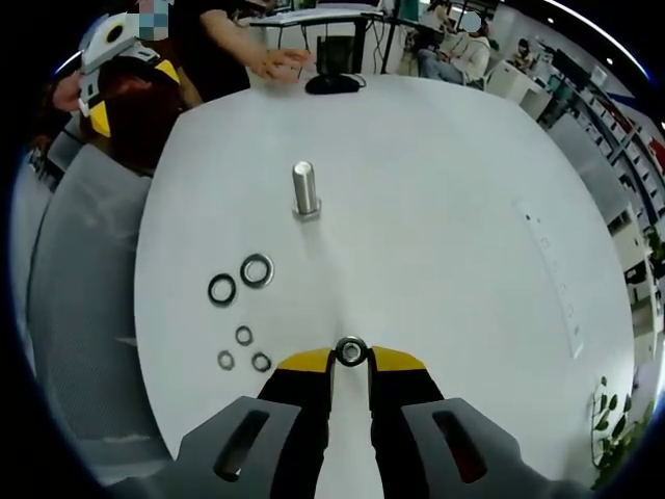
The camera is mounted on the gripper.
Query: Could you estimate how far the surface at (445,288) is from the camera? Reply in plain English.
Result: Around 21.3 cm.
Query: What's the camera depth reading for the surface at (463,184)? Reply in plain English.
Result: 27.7 cm from the camera.
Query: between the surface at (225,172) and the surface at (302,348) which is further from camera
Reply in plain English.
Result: The surface at (225,172) is more distant.
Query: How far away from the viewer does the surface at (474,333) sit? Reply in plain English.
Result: It's 19.4 cm away.
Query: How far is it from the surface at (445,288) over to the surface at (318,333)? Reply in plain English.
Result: About 13.7 cm apart.
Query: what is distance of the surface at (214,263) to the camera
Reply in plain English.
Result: Somewhere near 21.1 cm.
